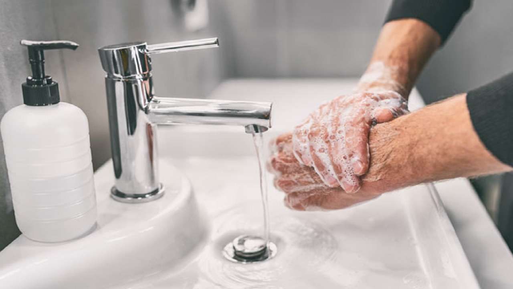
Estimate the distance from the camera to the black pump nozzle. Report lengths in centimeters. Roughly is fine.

~66cm

